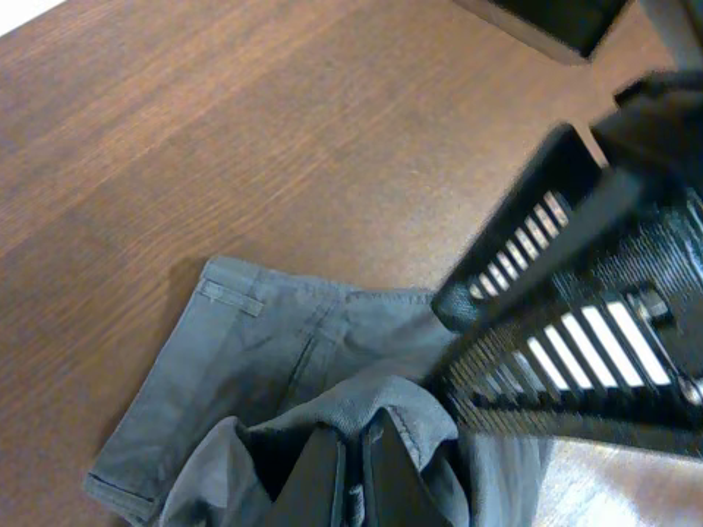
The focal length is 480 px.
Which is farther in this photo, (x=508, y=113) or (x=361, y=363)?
(x=508, y=113)

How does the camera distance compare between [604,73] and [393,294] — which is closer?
[393,294]

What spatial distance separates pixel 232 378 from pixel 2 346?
16.3 centimetres

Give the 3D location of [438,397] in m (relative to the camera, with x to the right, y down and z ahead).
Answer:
(0.023, 0.035, 0.125)

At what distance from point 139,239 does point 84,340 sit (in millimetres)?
84

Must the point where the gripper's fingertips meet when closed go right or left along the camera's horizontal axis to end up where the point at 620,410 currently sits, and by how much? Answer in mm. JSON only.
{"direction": "right", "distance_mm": 57}

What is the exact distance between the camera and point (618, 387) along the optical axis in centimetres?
10.0

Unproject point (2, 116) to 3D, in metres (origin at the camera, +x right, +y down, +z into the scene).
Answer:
(-0.271, -0.114, 0.371)

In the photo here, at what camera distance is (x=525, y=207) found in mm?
155

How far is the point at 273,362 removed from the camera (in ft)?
1.201

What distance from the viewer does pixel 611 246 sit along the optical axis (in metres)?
0.086

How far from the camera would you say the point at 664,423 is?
0.096 m

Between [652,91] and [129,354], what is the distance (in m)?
0.355

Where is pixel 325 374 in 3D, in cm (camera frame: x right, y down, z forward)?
(-2.0, 8.6, 37.0)

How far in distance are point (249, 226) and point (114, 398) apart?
0.162 meters

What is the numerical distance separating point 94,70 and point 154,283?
0.184 metres

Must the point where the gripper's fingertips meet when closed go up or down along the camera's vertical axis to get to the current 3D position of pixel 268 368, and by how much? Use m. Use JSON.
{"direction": "down", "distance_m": 0.046}

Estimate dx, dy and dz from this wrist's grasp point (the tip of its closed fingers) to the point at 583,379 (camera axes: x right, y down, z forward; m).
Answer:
(0.051, -0.008, 0.009)

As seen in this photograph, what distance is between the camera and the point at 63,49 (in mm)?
389

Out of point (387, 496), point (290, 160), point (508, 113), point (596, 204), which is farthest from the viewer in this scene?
point (508, 113)

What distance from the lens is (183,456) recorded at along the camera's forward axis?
342 millimetres

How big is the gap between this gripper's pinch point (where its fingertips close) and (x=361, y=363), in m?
0.286

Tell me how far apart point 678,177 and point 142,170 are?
0.381 metres

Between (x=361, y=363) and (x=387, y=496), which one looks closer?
(x=387, y=496)

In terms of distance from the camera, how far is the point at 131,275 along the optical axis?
36.5cm

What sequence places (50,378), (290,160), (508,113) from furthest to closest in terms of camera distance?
(508,113)
(290,160)
(50,378)

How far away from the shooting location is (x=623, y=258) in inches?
3.37
